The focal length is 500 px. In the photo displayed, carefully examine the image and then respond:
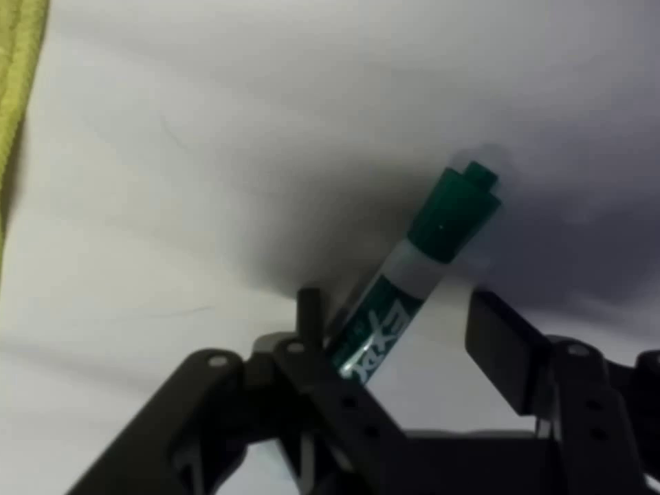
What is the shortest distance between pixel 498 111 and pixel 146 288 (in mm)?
122

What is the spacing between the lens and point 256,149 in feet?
0.489

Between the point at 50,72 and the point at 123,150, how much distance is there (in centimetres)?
2.8

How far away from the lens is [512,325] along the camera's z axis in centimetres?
14.1

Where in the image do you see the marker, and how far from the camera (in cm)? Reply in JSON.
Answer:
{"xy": [454, 213], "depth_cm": 14.5}

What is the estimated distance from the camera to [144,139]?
0.148 m

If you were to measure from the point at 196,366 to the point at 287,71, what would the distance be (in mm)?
83

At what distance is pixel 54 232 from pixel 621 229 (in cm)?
17.7

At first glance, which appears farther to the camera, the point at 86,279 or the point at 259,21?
the point at 86,279

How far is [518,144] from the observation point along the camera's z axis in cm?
14.9

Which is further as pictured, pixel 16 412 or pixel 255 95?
pixel 16 412

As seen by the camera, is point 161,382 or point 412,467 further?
point 161,382

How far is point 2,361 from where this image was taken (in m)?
0.176

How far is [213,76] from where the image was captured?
14.1 cm

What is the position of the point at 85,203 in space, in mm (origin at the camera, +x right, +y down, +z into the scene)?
(-77, -14, 155)

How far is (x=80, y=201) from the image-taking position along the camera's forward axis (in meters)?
0.154

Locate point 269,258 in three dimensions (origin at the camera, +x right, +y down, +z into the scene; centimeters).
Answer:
(-2.0, 0.4, 16.2)

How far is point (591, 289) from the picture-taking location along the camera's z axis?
16.5cm
